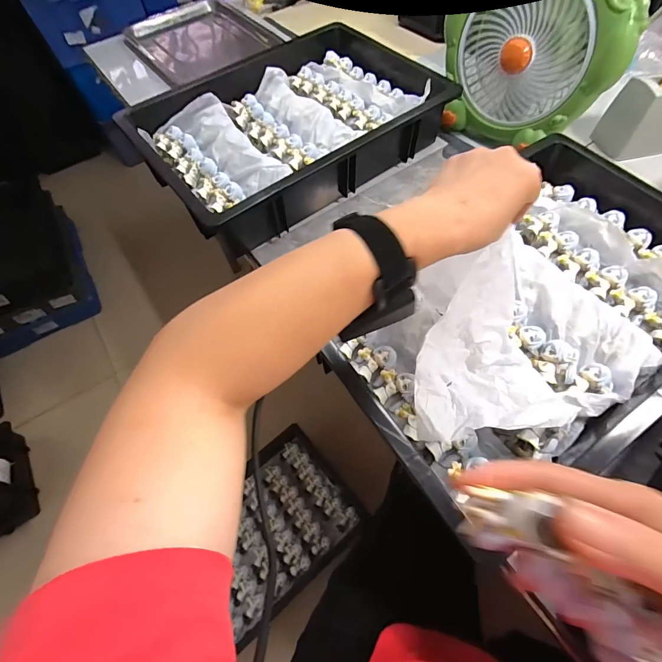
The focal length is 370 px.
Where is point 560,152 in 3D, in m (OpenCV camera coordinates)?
(0.305, -0.237, 0.486)

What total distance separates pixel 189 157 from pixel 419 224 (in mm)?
455

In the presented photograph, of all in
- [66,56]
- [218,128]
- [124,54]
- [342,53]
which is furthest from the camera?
[66,56]

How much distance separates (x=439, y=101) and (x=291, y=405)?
76.3 cm

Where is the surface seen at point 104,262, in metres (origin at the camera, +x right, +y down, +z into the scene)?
(-1.139, -0.342, 1.835)

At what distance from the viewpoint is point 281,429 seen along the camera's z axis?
999 millimetres

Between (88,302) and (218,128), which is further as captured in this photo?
(88,302)

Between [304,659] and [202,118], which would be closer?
[304,659]

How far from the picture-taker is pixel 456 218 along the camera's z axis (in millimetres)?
244

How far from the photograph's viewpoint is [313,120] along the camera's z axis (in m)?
0.573

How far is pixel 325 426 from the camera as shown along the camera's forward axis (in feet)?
3.288

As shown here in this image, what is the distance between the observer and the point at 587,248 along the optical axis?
43.9 centimetres

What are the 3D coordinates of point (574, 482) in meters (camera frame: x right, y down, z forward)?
(0.116, 0.072, 0.173)

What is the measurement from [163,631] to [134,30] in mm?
1121

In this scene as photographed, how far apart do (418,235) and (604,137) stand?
1.874ft

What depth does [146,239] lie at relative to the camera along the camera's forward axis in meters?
1.814

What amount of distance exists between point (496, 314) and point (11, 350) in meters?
2.153

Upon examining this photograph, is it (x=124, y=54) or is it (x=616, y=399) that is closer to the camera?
(x=616, y=399)

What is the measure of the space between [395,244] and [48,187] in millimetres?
2187

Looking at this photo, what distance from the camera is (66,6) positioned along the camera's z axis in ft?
4.306

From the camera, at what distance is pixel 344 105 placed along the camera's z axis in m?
0.602

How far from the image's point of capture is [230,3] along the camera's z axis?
86.2 cm

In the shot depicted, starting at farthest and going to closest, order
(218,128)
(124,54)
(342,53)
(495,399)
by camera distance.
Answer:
(124,54), (342,53), (218,128), (495,399)
